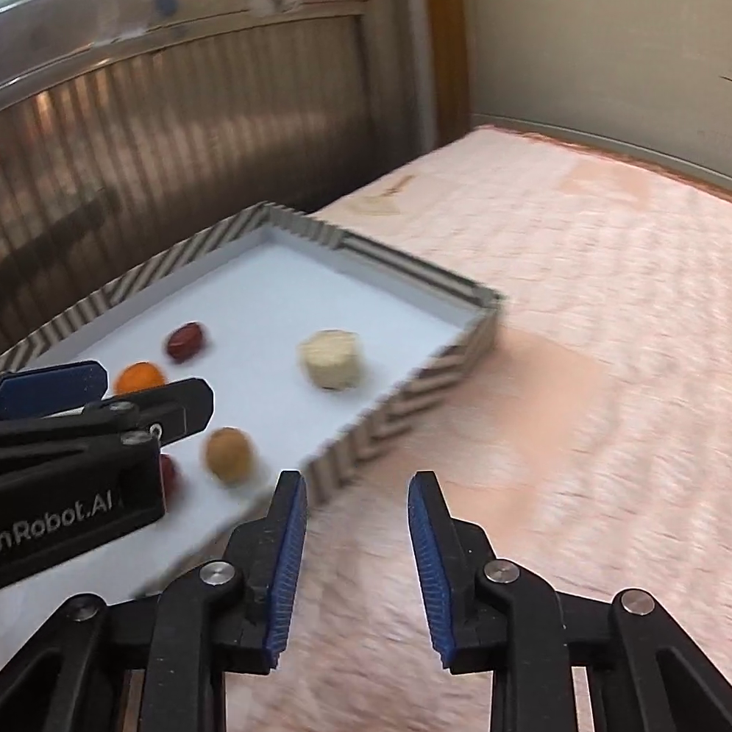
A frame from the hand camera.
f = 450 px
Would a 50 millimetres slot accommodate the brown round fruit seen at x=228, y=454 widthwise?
yes
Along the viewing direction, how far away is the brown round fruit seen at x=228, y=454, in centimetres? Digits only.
19.2
